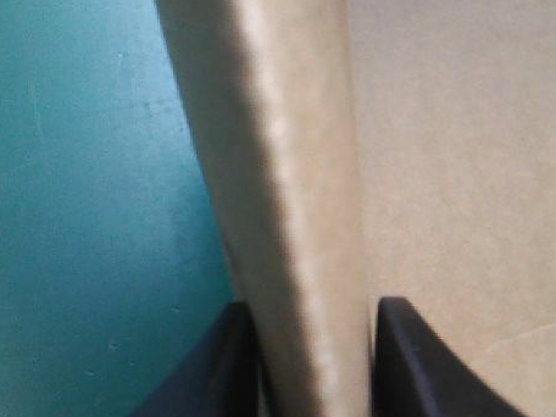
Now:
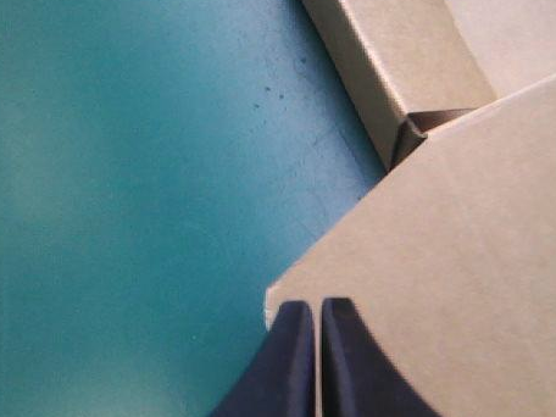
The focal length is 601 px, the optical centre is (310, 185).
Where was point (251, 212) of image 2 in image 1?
out of view
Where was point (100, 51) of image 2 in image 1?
out of view
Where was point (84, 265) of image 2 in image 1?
out of view
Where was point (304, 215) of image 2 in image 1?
out of view
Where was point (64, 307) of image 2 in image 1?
out of view
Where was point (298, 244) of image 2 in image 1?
out of view
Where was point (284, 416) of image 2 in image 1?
on the gripper
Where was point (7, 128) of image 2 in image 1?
out of view
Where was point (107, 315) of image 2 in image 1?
out of view
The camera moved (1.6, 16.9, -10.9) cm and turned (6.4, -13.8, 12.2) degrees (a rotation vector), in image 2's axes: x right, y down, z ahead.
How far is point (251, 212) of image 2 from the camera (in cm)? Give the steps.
In image 1: out of view, so can't triangulate
Depth ≈ 35.4 cm
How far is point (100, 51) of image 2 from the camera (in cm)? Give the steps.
In image 1: out of view, so can't triangulate
Depth ≈ 39.4 cm
